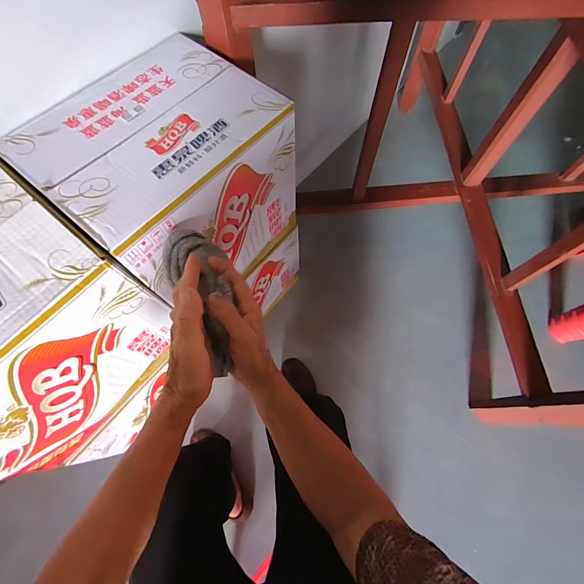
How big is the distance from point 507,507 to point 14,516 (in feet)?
3.798

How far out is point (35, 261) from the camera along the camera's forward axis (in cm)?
33.2

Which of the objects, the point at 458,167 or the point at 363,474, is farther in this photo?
the point at 458,167

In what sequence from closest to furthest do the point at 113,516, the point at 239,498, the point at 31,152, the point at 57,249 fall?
the point at 113,516, the point at 57,249, the point at 31,152, the point at 239,498

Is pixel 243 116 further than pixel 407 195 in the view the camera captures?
No

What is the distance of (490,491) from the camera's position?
757 millimetres

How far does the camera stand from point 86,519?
0.839ft

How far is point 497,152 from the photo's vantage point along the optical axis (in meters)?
0.667

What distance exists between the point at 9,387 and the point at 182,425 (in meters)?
0.196

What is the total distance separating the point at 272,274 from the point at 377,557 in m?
0.563

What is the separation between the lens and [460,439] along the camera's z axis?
2.626ft

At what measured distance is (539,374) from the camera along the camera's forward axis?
1.991ft

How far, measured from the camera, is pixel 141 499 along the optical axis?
0.895 feet

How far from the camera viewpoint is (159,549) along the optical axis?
1.344 feet

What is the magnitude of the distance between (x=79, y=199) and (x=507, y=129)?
0.774 m

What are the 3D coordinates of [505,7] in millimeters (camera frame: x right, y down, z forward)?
(301, -399, 413)

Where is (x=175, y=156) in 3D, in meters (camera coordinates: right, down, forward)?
(-0.138, -0.162, 0.379)

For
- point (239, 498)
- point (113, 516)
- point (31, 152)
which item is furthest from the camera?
point (239, 498)

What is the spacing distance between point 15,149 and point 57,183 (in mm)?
83

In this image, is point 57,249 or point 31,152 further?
point 31,152

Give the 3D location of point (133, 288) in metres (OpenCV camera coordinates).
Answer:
(-0.193, -0.005, 0.397)

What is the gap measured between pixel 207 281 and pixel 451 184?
0.762 metres

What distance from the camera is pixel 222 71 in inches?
17.10
